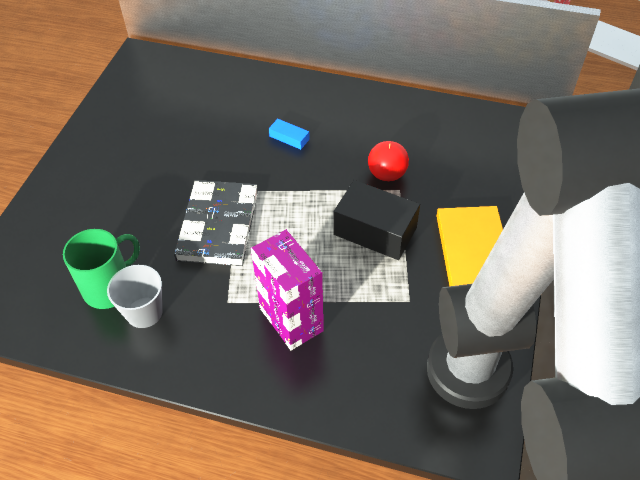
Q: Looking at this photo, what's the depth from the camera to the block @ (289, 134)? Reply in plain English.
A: I'd estimate 1.43 m.
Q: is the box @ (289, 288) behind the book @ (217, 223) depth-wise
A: No
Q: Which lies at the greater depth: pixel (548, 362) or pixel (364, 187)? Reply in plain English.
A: Pixel (548, 362) lies farther out.
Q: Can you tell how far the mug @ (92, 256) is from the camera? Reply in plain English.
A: 1.23 m, roughly.
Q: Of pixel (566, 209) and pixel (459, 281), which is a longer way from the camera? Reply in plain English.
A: I think pixel (459, 281).
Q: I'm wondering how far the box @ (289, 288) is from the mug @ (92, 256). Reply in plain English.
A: roughly 0.40 m
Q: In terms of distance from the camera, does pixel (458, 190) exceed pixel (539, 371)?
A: No
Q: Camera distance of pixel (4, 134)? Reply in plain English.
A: The camera is 2.62 m from pixel (4, 134).
